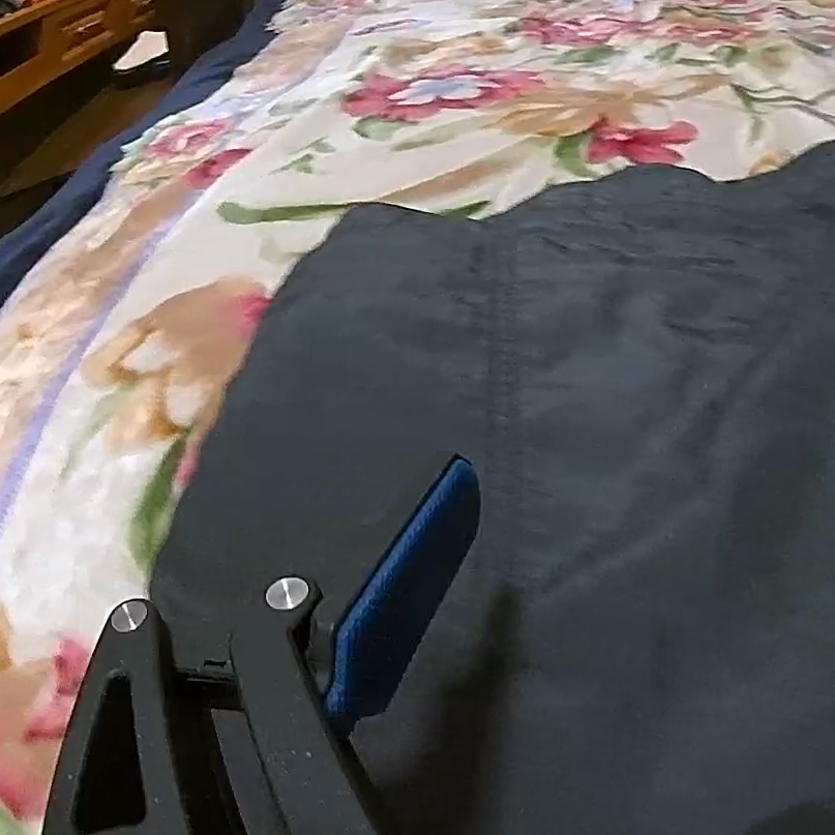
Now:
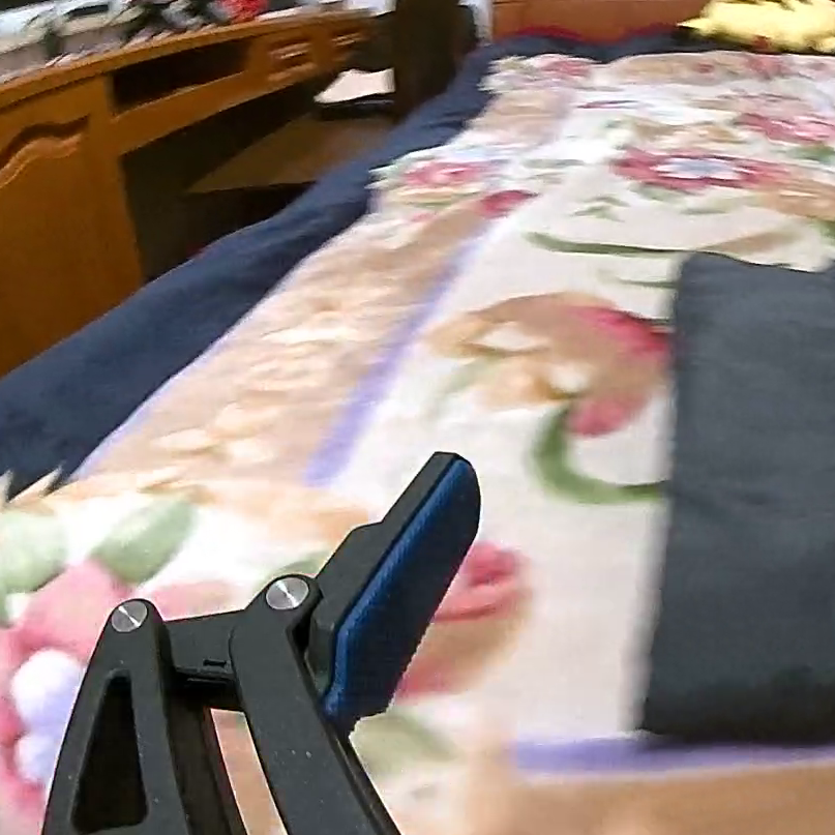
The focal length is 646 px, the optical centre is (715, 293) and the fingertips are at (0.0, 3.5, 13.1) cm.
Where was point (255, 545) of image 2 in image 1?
out of view
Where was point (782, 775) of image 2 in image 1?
out of view
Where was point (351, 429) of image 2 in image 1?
[8, 494]
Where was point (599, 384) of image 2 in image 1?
[206, 410]
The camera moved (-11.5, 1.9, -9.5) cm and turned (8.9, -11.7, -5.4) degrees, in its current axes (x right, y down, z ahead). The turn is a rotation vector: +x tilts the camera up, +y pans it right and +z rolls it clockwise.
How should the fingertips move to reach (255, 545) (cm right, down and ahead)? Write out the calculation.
Same point in image 1: out of view, so can't triangulate
Depth by eye ≈ 19.9 cm
Right of the camera ≈ -18.9 cm
Down from the camera ≈ 10.4 cm
Offset = (right, down, depth) - fingertips = (-18.9, 10.4, 19.9) - (0.0, 3.5, 13.1) = (-18.9, 6.9, 6.8) cm
Is that point where the fingertips would close? no
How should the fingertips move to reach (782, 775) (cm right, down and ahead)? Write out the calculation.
Same point in image 1: out of view, so can't triangulate
Depth by eye ≈ 14.2 cm
Right of the camera ≈ 1.9 cm
Down from the camera ≈ 13.5 cm
Offset = (right, down, depth) - fingertips = (1.9, 13.5, 14.2) - (0.0, 3.5, 13.1) = (1.9, 10.0, 1.1) cm
Is that point where the fingertips would close? no
